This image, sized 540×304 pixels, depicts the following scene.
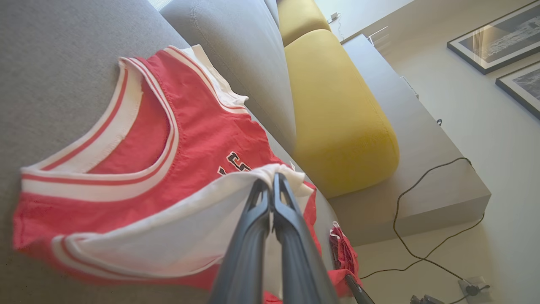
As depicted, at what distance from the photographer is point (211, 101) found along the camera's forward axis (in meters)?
0.292

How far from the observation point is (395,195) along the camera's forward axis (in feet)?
2.730

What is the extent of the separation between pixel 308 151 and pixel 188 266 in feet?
2.315

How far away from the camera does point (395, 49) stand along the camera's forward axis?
167.1 centimetres

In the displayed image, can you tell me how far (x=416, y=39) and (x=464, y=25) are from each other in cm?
30.8

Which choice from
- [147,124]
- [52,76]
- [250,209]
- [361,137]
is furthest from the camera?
[361,137]

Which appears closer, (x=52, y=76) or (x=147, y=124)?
(x=52, y=76)

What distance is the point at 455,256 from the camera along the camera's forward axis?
0.734 meters

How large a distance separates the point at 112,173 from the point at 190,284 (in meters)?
0.117

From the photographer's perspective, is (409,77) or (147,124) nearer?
(147,124)

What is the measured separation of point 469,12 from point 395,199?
173.1 centimetres

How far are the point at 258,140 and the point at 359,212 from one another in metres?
0.709

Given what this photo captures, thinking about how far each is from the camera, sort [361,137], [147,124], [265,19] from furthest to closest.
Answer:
[265,19] > [361,137] > [147,124]

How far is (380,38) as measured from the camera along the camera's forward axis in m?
1.679

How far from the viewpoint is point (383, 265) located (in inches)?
32.50

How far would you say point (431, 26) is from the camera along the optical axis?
1602mm

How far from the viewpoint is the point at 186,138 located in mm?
231

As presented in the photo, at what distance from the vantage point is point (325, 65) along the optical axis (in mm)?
1093

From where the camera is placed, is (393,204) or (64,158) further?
(393,204)

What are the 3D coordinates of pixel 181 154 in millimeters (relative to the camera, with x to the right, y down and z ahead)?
(-92, 9, 217)

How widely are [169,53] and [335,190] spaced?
0.828 meters

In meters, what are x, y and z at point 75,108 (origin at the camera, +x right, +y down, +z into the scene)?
(-0.153, -0.029, 0.157)

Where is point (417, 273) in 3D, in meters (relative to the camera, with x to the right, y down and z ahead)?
(0.563, 0.485, 0.752)
